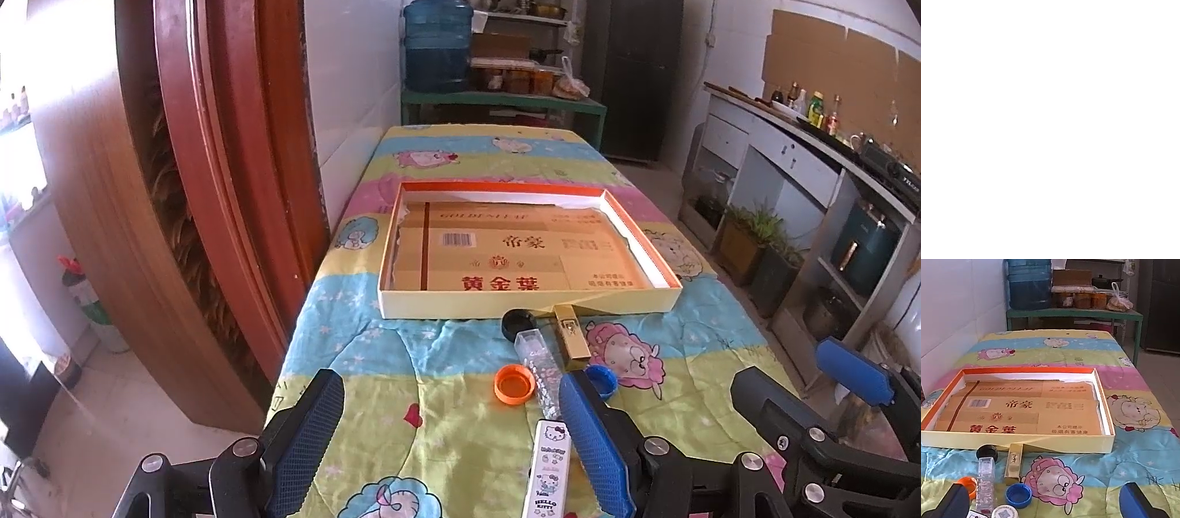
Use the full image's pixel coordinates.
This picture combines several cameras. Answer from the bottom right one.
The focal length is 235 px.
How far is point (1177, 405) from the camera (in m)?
1.416
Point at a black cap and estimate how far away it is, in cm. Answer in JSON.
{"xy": [987, 451], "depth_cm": 32.3}
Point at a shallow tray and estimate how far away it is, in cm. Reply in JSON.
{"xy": [1010, 441], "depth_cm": 32.7}
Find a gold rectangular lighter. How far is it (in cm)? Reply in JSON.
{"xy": [1013, 464], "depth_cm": 29.8}
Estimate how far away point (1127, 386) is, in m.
0.499
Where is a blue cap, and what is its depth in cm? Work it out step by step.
Location: (1018, 496)
Edges: (1005, 495), (1032, 495)
Span in the image = 1032 - 1005 = 27 px
True span ≈ 3.2 cm
Depth = focal length * true span / span in the image = 235 * 3.2 / 27 = 27.9 cm
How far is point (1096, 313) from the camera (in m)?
1.240
